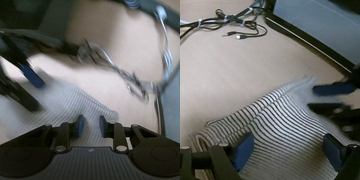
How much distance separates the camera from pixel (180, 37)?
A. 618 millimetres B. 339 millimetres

B

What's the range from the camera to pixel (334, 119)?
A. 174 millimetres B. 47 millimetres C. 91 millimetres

A

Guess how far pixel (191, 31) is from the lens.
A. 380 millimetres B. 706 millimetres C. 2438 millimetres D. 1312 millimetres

A

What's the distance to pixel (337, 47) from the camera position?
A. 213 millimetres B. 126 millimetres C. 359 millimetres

C

